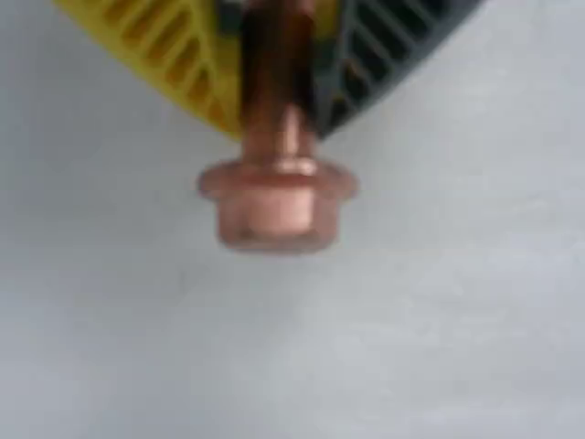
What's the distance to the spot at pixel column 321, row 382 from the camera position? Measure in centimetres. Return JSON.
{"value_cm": 15.2}
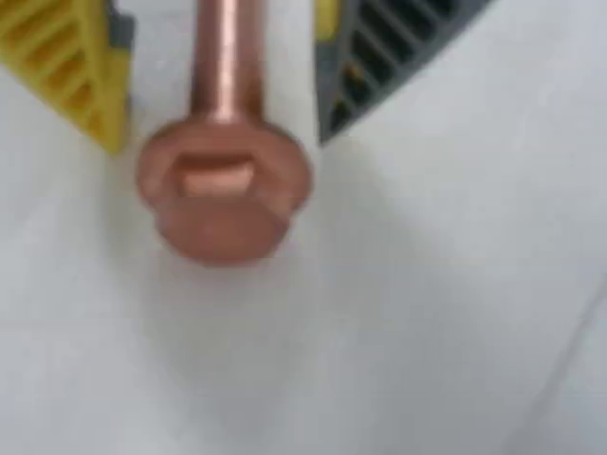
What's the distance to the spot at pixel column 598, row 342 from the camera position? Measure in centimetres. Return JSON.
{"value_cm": 14.4}
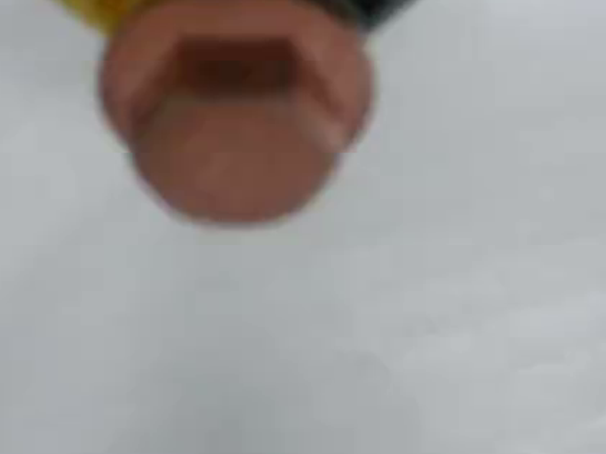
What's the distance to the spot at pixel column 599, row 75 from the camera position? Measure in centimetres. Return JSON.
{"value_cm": 29.2}
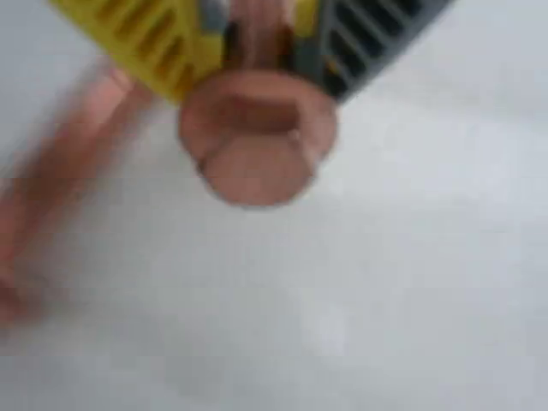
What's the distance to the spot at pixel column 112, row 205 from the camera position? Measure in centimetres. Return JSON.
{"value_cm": 16.6}
